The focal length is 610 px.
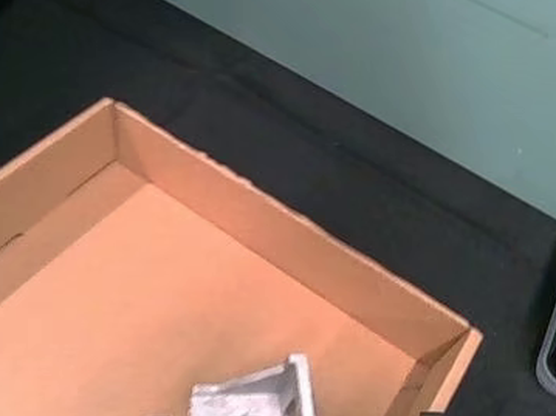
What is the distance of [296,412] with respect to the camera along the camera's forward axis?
0.706ft

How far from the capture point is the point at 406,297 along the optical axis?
0.259 metres

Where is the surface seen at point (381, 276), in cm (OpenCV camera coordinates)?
(4.4, 2.9, 26.0)

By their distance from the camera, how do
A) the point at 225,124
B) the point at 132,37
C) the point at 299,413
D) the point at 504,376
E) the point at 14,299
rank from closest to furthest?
1. the point at 299,413
2. the point at 14,299
3. the point at 504,376
4. the point at 225,124
5. the point at 132,37

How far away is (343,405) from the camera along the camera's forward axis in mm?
258

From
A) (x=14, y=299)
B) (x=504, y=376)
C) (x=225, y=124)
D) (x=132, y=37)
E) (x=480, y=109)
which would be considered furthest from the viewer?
(x=480, y=109)

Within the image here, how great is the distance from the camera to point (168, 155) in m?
0.292

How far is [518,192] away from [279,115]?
0.414 meters

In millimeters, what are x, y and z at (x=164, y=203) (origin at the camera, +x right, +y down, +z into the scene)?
(-57, -2, 307)

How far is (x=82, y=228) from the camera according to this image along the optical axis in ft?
0.949

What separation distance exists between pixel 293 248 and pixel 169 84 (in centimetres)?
14.3

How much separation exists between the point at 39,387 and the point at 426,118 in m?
0.548

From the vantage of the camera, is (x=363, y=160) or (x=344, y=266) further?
(x=363, y=160)

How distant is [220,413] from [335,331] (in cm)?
6.9

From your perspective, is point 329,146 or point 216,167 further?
point 329,146

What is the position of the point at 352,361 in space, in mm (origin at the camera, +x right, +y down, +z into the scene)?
(33, 69, 273)

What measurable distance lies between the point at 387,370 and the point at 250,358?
0.205 feet

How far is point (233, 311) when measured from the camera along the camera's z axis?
27.6 cm

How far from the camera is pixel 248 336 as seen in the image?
0.885ft

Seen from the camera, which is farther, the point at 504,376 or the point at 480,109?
the point at 480,109

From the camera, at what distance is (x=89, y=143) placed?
0.955ft

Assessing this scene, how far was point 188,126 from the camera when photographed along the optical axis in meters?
0.345

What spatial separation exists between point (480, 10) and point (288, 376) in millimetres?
466
